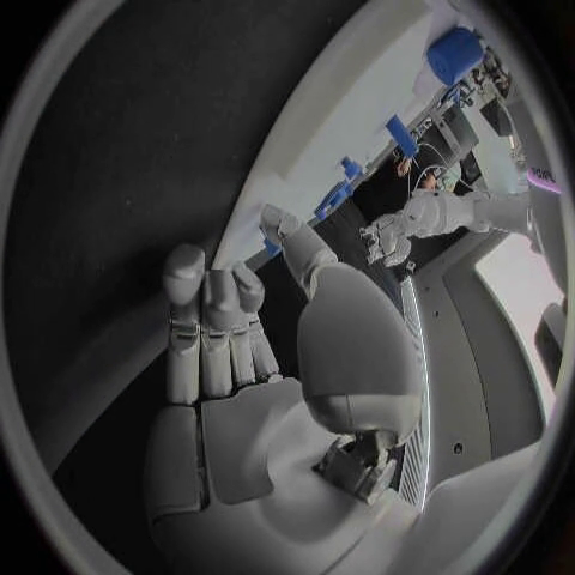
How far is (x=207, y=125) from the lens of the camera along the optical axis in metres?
0.04

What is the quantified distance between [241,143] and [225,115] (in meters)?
0.02

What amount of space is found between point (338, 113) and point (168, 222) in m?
0.09

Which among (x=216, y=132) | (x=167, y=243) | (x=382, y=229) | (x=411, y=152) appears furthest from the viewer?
(x=382, y=229)

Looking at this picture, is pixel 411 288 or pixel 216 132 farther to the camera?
pixel 411 288

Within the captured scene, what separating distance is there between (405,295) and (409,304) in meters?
0.24

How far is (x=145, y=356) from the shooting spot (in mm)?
154

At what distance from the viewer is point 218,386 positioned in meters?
0.08

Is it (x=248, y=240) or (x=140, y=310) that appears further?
(x=248, y=240)

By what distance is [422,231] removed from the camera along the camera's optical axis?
336 millimetres

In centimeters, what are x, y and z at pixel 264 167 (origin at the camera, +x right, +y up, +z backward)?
(-0.9, 5.1, -7.7)

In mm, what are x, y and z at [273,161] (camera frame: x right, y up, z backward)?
(-4, 52, -74)

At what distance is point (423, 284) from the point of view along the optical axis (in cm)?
220.5

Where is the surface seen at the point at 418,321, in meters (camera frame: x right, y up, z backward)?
(2.105, -0.425, -1.954)

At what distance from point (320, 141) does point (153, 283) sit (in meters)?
0.11

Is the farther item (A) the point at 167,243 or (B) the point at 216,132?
(A) the point at 167,243

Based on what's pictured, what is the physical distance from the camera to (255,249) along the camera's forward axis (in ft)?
0.68

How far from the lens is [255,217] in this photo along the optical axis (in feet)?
0.40

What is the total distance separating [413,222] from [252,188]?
1.525 feet

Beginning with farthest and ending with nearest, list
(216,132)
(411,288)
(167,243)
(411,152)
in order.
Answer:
(411,288), (411,152), (167,243), (216,132)

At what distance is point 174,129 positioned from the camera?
0.03 m

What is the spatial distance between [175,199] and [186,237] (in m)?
0.03

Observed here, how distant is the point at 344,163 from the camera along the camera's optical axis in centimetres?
11.9
